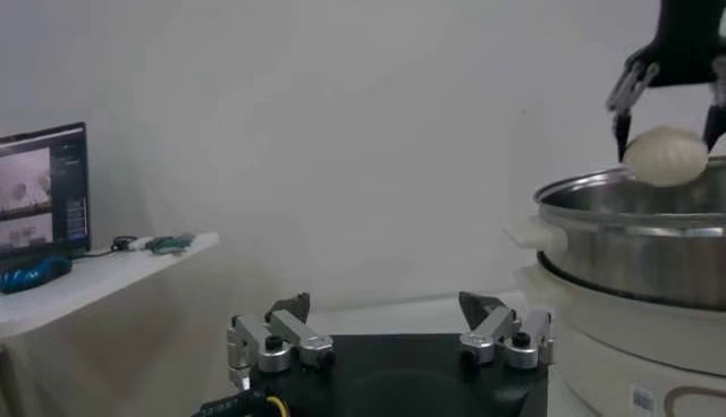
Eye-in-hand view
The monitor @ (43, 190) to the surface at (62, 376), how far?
20.8 in.
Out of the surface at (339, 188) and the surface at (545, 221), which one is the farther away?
The surface at (339, 188).
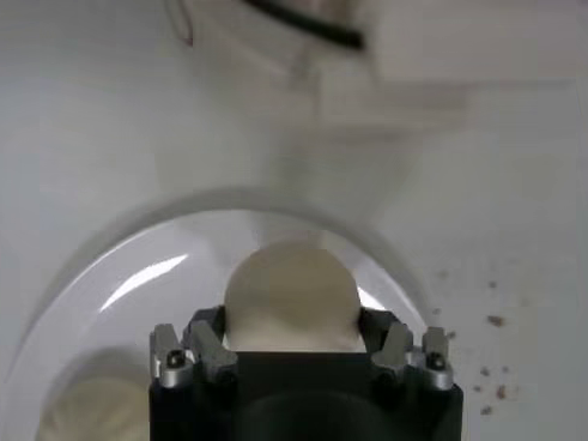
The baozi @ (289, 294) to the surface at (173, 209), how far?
5.4 in.
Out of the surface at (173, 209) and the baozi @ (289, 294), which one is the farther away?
The surface at (173, 209).
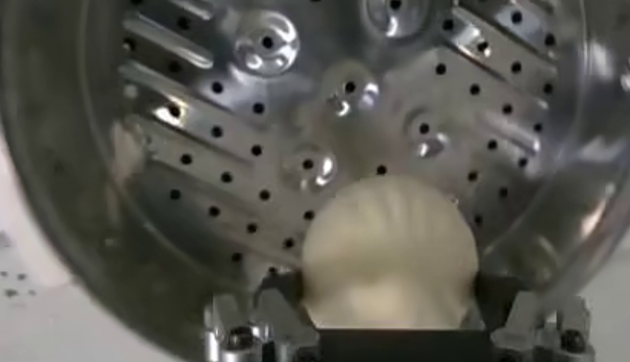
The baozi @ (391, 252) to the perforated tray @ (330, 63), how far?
4.5 in.
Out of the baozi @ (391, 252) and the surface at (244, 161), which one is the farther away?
The surface at (244, 161).
